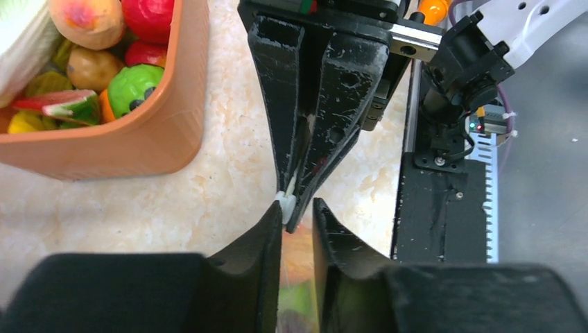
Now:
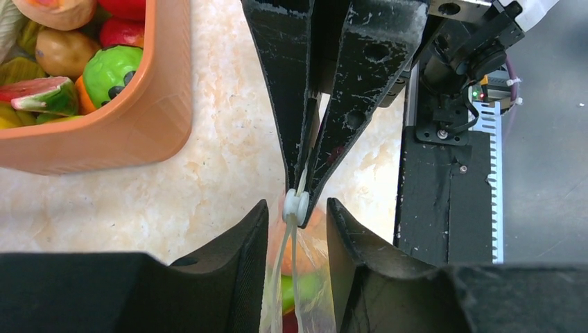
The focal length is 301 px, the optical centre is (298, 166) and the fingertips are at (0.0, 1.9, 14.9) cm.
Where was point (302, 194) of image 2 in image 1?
[289, 196]
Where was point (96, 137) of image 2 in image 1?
[113, 144]
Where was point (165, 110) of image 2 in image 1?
[179, 125]
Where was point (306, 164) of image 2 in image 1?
[295, 173]
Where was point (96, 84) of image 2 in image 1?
[118, 97]
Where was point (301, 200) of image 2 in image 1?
[288, 200]
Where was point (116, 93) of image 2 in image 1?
[136, 106]
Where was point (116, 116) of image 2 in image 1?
[134, 126]
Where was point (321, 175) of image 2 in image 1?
[307, 182]
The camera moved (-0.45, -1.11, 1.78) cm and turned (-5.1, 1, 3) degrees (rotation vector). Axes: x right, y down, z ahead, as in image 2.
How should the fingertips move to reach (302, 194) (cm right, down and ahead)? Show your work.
In image 1: (289, 196)
Lens distortion: small
With the camera's turn undone = (289, 196) rotated by (5.1, -1, -3) degrees = (285, 170)
Shift in y = 170 − 194 = -24 px
Pixels from centre = 170 − 166 = 4 px
Depth = (focal length × move down − pixels from centre × move ahead) / shift = (301 × (-1.11) − 4 × 1.78) / (-24) = (-334.11 − 7.12) / (-24) = -341.23 / (-24) = 14.2 cm
Right of the camera = (x − centre x) × depth / focal length = (302 − 298) × 14.2 / 301 = 0.2 cm
Down from the camera = (y − centre y) × depth / focal length = (194 − 166) × 14.2 / 301 = 1.3 cm
Offset = (right, down, depth) − fingertips = (0.2, 1.3, 14.2) − (0.0, 1.9, 14.9) = (0.2, -0.6, -0.7) cm
Between the fingers? yes
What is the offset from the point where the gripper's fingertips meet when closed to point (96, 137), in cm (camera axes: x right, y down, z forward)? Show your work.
In image 1: (113, 144)
Lens distortion: small, but the point shifts too little to triangulate reliably
Depth by eye ≈ 27.6 cm
Right of the camera ≈ -18.9 cm
Down from the camera ≈ -2.8 cm
Offset = (right, down, depth) − fingertips = (-18.9, -2.8, 27.6) − (0.0, 1.9, 14.9) = (-18.9, -4.7, 12.7) cm
Between the fingers? no
